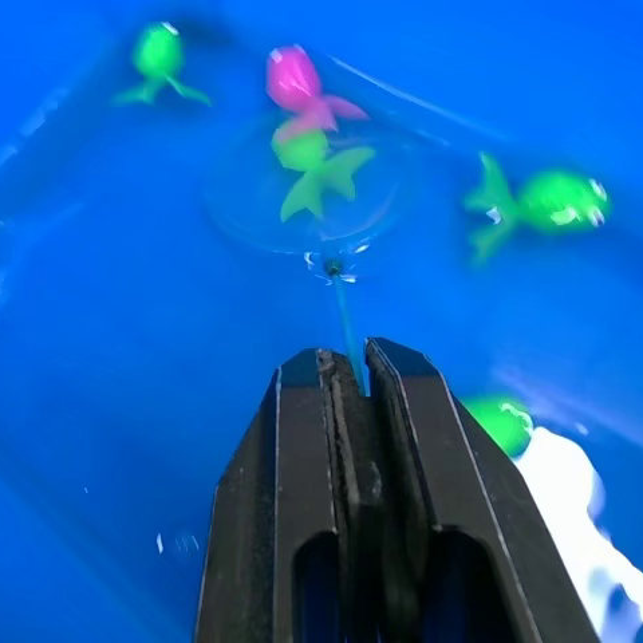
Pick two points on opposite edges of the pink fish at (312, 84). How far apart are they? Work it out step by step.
Physical size ≈ 2.4 cm
Opposite edges: (305, 53), (323, 129)
Size in the image = √((323 - 305)² + (129 - 53)²) = 78 px
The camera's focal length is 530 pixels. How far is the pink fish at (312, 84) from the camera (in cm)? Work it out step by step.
Distance from the camera = focal length · physical size / size in the image = 530 · 2.4 / 78 = 16.3 cm
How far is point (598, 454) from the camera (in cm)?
12.4
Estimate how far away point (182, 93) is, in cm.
18.9
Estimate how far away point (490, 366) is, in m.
0.14
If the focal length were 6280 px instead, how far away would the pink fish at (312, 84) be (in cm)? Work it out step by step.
Distance from the camera = focal length · physical size / size in the image = 6280 · 2.4 / 78 = 193.2 cm
